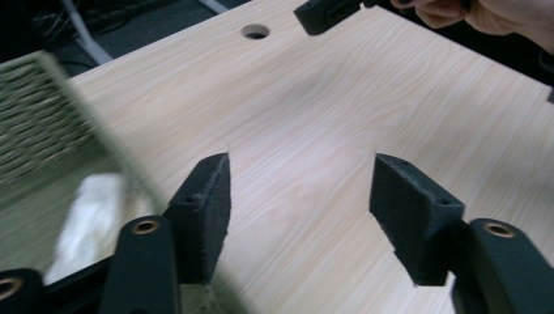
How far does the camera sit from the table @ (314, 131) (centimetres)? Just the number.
36.6
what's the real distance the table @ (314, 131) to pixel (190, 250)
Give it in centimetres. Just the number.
30.8
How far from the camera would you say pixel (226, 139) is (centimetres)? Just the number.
35.0
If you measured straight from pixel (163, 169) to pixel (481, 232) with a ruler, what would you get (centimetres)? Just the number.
31.1
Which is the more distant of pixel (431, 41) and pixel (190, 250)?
pixel (431, 41)
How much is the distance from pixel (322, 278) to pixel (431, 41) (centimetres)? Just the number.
46.3
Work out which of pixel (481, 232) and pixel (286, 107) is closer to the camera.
pixel (481, 232)
